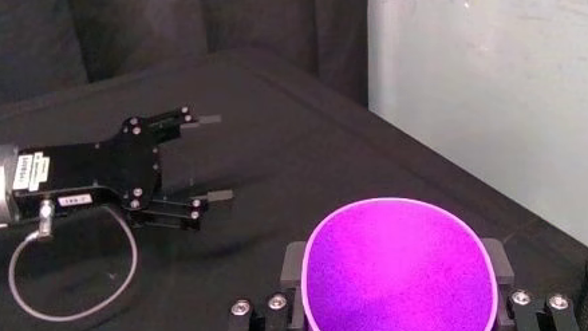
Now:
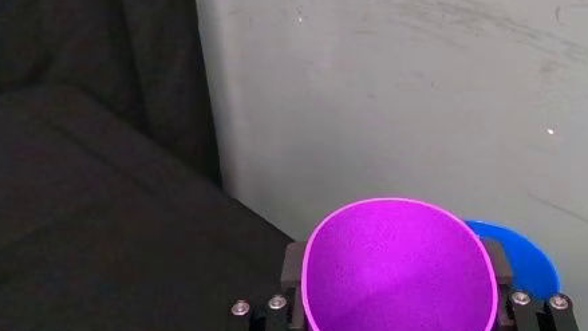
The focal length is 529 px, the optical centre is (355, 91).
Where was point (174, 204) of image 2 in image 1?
[374, 143]
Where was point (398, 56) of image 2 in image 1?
[563, 41]
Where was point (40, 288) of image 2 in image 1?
[283, 189]
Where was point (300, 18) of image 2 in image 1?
[467, 3]
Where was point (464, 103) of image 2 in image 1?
out of view
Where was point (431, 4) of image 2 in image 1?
out of view
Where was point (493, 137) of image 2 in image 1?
out of view
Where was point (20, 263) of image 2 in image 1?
[264, 170]
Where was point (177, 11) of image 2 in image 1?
out of view
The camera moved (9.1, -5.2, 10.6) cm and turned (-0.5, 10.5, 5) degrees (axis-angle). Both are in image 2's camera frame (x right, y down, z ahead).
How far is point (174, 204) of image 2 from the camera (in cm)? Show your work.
Same point in image 1: (374, 143)
Lens distortion: small
With the camera's turn undone = (374, 143) rotated by (0.5, -10.5, -5) degrees = (281, 141)
Parallax in x = 281 - 174 = 107 px
Pixels from centre = 281 - 355 = -74 px
Depth = (focal length * move right - pixels from centre * move ahead) / parallax = (529 * 9.1 - (-74) * 10.6) / 107 = (4813.9 - (-784.4)) / 107 = 5598.3 / 107 = 52.3 cm
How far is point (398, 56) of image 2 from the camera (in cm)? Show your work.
Same point in image 1: (563, 41)
Lens distortion: small
With the camera's turn undone = (563, 41) rotated by (0.5, -10.5, -5) degrees = (453, 26)
Parallax in x = 453 - 398 = 55 px
Pixels from centre = 453 - 355 = 98 px
Depth = (focal length * move right - pixels from centre * move ahead) / parallax = (529 * 9.1 - 98 * 10.6) / 55 = (4813.9 - 1038.8) / 55 = 3775.1 / 55 = 68.6 cm
